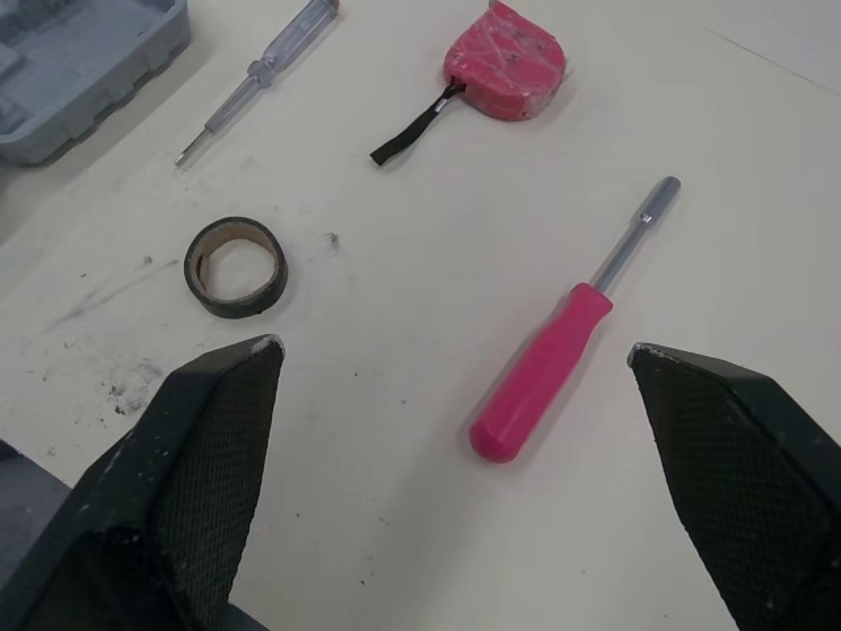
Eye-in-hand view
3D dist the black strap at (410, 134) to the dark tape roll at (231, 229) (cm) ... 9.5
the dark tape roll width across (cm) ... 3.9
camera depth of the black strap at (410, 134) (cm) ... 24.7
